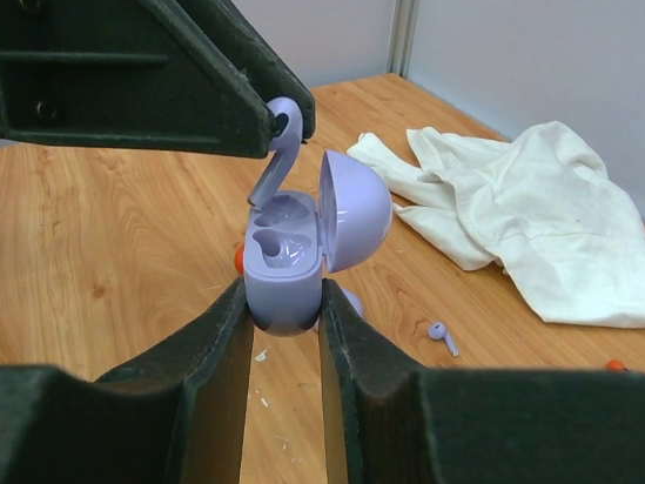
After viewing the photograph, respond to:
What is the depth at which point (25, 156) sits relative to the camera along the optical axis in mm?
599

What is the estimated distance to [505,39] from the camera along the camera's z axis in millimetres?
676

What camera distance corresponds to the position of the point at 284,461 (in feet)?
1.046

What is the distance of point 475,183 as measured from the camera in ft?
1.639

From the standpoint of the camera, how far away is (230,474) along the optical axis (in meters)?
0.098

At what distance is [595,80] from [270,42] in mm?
483

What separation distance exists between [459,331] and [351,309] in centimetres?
32.2

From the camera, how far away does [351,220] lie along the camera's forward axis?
0.108 meters

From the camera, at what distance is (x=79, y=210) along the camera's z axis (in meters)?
0.516

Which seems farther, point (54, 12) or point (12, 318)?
point (12, 318)

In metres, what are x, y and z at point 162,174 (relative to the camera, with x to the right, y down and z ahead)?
(-0.207, -0.087, 0.581)

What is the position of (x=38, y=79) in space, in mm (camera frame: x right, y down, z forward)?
(-80, -46, 124)

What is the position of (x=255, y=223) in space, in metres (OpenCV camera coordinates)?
(-0.019, -0.005, 0.130)

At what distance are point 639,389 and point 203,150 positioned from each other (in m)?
0.108

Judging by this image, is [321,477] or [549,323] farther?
[549,323]

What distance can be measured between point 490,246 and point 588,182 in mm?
177

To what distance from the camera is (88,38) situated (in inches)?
4.62

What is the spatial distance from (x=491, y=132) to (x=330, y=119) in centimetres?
24.9

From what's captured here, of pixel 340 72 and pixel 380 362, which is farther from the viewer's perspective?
pixel 340 72

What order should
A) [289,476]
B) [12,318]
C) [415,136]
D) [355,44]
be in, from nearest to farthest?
1. [289,476]
2. [12,318]
3. [415,136]
4. [355,44]

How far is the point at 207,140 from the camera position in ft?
0.389

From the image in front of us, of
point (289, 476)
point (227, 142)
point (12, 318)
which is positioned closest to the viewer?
point (227, 142)
